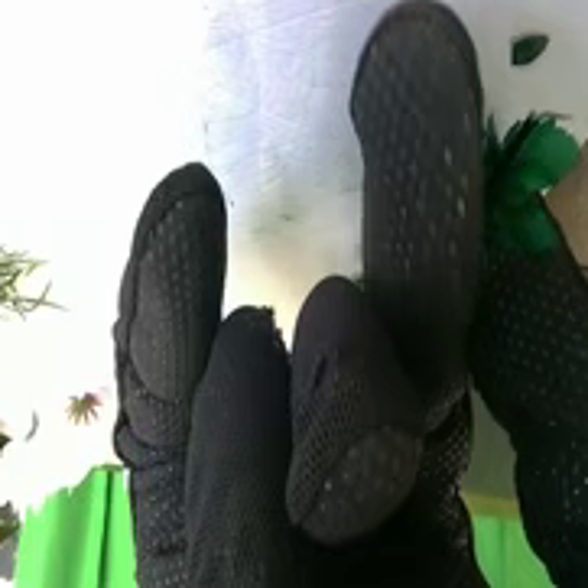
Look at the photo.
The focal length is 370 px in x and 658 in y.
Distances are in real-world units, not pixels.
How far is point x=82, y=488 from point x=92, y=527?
81 mm
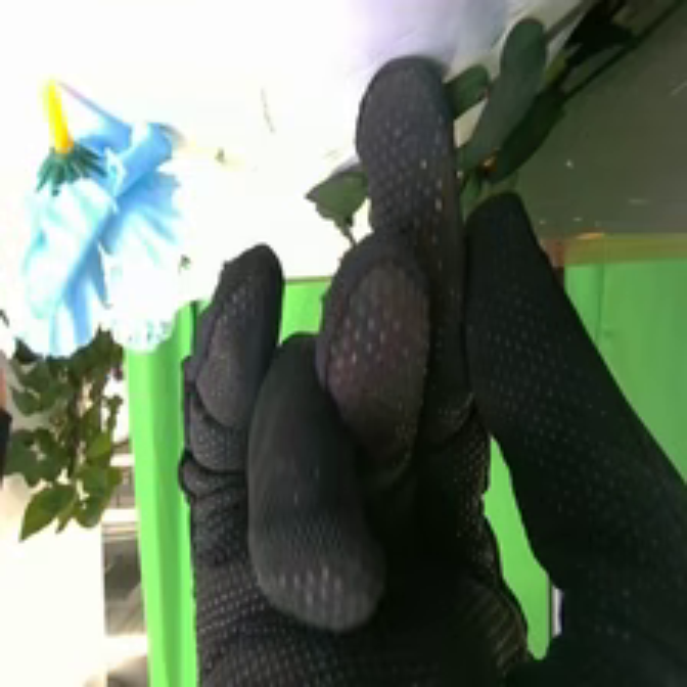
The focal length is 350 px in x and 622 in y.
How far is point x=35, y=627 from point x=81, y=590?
483 mm
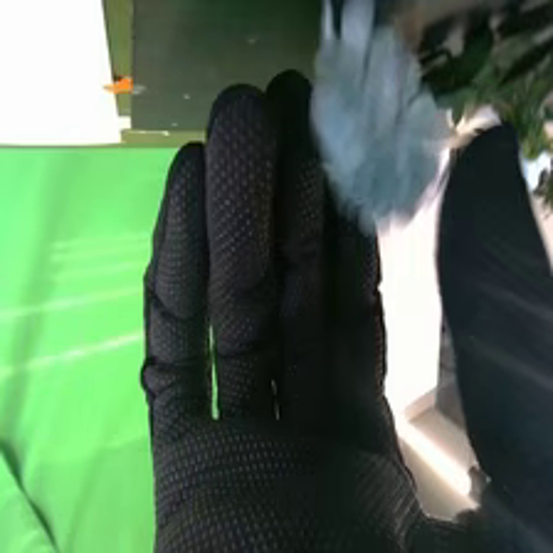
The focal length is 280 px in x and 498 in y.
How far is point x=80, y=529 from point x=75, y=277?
504 mm
